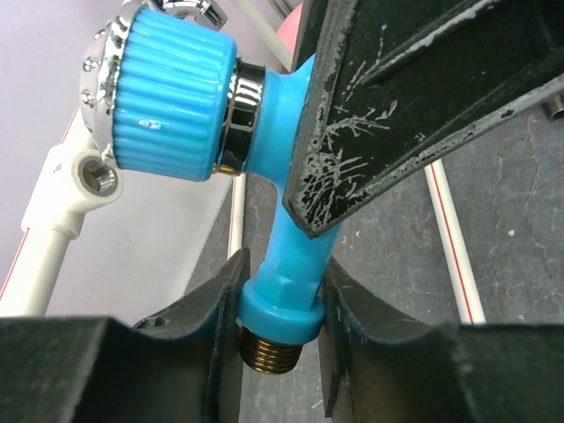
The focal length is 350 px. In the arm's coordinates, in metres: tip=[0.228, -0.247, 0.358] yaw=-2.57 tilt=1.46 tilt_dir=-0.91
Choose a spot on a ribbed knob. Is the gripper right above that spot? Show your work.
Ribbed knob: at (172, 97)
Where the gripper would land: (470, 358)
Gap right in the image ≈ 0.036 m (measured in the arm's xy plane; from this camera angle, the point appears left of the landing spot)
Gap up in the image ≈ -0.004 m
Image right, in the arm's axes = (cos(yaw), sin(yaw)) = (cos(-2.57), sin(-2.57)) = (-0.841, -0.541)
Image up, in the arm's axes = (-sin(yaw), cos(yaw)) = (0.541, -0.841)
Move = gap right × image right + gap up × image up = 0.036 × (-0.841, -0.541) + (-0.004) × (0.541, -0.841) = (-0.032, -0.016) m
Goal = tip + move = (0.228, -0.247) + (-0.032, -0.016) = (0.196, -0.263) m
Distance to move = √((-0.032)² + (-0.016)²) = 0.036 m
Lined up (within 0.02 m)? 0.036 ≥ 0.02, so no
